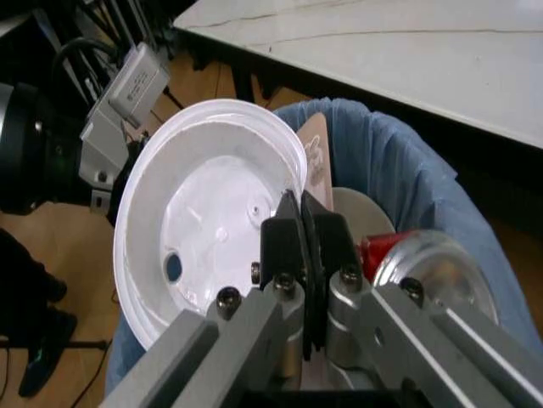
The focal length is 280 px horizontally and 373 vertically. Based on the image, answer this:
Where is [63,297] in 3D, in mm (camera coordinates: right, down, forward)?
(-964, 332, 1272)

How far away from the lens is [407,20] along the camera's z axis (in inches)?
12.06

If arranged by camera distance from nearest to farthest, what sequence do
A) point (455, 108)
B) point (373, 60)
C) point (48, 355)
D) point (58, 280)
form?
point (455, 108) < point (373, 60) < point (48, 355) < point (58, 280)

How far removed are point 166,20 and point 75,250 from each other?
161.0cm

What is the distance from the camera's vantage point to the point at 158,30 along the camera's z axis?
246.7 cm

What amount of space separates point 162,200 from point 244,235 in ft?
0.17

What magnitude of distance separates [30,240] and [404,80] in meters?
2.07

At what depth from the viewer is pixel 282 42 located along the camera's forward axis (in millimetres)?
382

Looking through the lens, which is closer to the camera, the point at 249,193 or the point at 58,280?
the point at 249,193

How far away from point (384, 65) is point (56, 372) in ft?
4.68

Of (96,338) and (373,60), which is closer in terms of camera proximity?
(373,60)

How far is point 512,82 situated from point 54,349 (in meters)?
1.45

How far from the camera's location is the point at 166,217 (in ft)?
0.55

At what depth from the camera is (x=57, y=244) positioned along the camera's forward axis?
152.5 cm

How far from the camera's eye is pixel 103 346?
3.541 ft

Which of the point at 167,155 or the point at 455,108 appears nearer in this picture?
the point at 167,155

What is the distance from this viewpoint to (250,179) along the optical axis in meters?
0.17

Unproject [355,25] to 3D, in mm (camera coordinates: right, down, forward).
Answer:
(109, -166, 339)

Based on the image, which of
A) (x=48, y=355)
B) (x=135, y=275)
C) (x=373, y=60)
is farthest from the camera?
(x=48, y=355)

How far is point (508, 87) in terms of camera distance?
0.694ft

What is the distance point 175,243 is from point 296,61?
252mm

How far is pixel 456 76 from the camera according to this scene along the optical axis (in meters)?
0.24

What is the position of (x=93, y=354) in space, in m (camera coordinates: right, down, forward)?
(-0.705, 0.457, 1.091)
